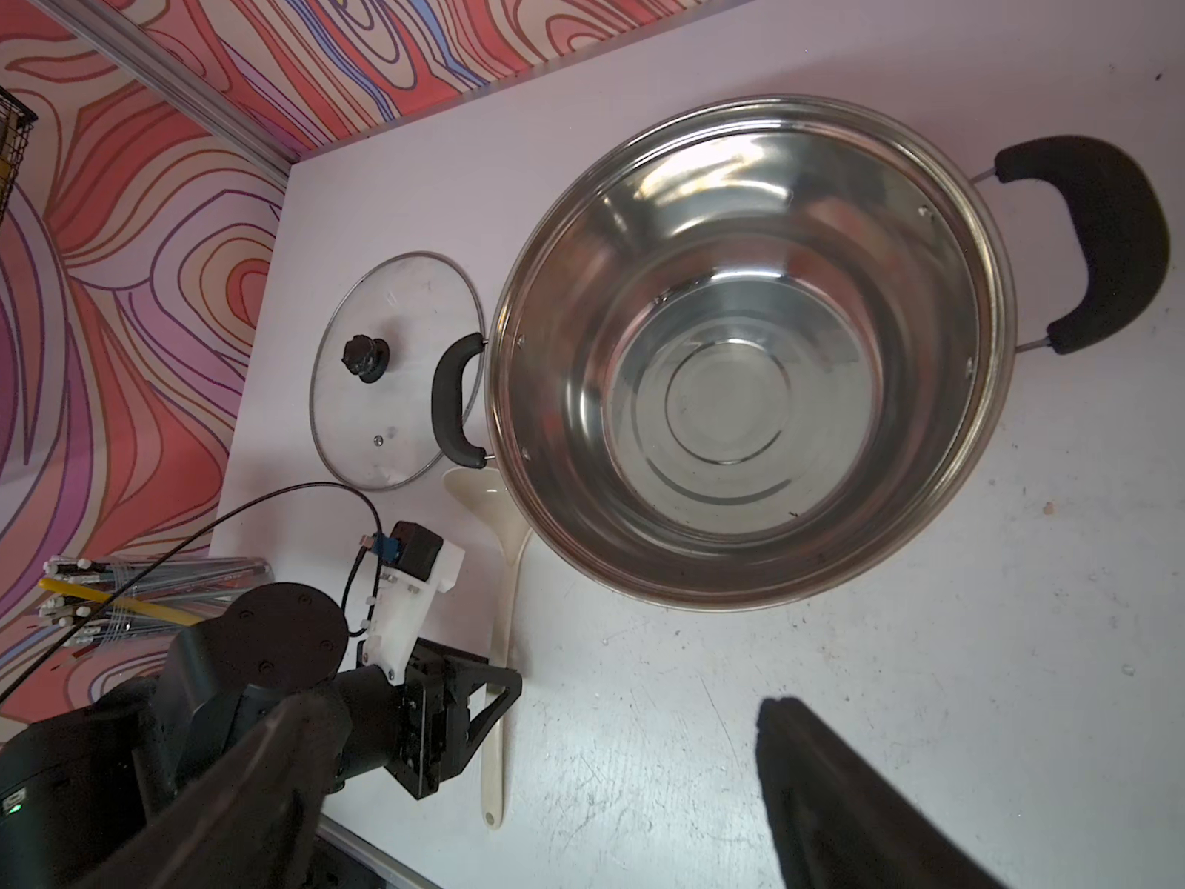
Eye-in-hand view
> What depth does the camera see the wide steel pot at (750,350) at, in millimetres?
367 millimetres
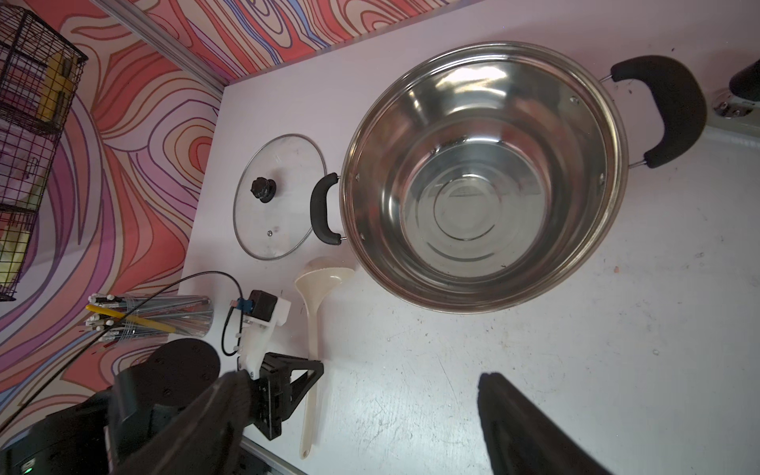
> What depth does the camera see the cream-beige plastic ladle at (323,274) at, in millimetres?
446 millimetres
